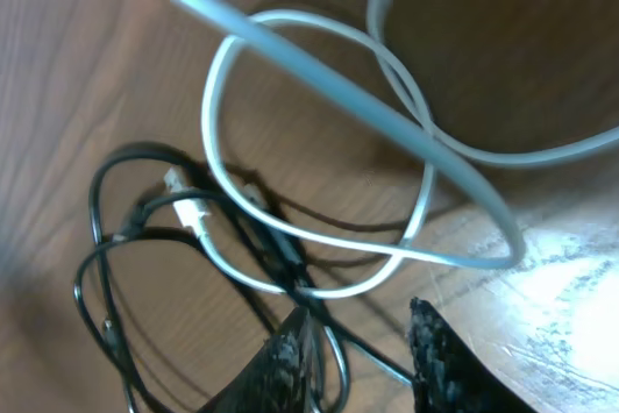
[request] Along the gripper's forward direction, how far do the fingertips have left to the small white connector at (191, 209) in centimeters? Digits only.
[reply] 8.8
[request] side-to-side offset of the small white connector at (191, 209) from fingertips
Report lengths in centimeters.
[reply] left 7.6
